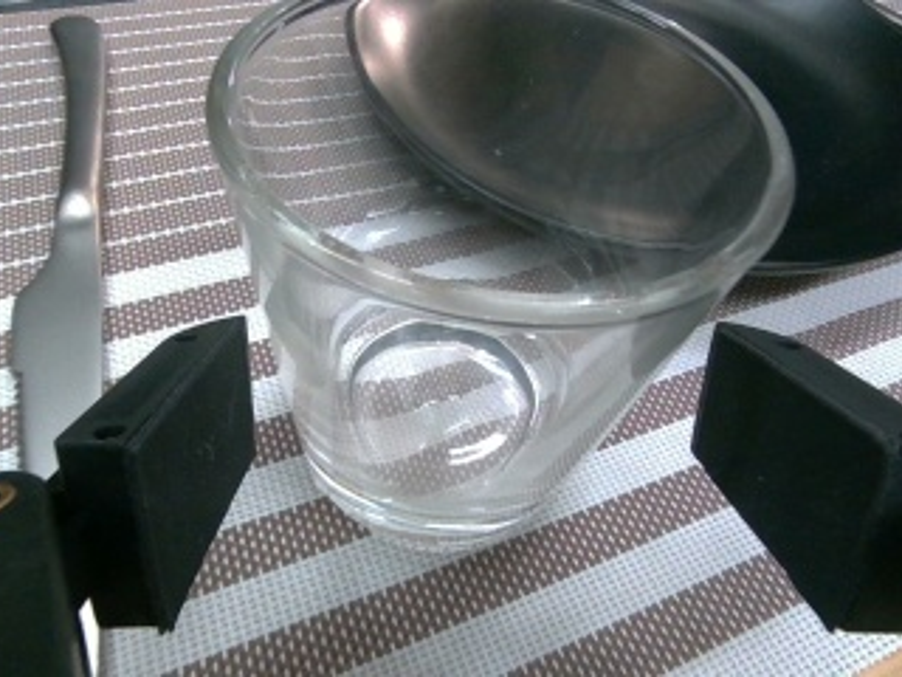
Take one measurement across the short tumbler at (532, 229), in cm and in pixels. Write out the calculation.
True span ≈ 6.9 cm
Edge pixels: (267, 309), (788, 154)
Span in pixels = √((788 - 267)² + (309 - 154)²) = 544 px
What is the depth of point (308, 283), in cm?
6.6
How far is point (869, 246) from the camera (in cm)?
15.6
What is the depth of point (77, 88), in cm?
20.1
